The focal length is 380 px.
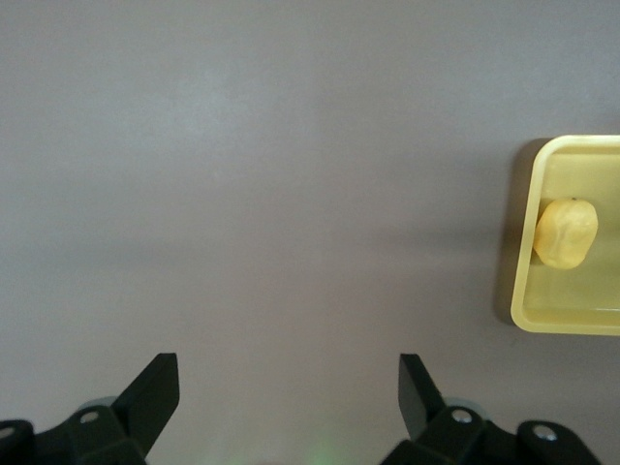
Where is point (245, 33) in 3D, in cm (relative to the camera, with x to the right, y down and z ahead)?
(-8.5, -25.6, 46.9)

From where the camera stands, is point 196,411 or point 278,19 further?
point 196,411

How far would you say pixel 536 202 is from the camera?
0.46 meters

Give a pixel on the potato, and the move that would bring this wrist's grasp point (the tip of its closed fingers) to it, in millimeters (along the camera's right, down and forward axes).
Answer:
(565, 233), offset (311, -65, 280)

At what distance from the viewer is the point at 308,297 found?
55.4cm

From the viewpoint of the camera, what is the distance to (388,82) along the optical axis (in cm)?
46.7

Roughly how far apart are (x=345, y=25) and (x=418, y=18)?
0.09m

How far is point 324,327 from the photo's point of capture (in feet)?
1.85

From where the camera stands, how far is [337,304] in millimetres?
552

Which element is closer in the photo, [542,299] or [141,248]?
[542,299]

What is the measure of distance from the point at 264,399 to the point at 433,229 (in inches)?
14.97

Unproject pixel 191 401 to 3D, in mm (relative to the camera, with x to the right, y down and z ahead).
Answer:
(-204, 276, 625)

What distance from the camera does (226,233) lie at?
54.2cm

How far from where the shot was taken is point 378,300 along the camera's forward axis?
0.54m

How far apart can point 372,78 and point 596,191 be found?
320 millimetres

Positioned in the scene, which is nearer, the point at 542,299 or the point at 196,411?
the point at 542,299

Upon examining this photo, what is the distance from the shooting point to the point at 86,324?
608 mm

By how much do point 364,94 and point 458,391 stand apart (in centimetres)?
45.4
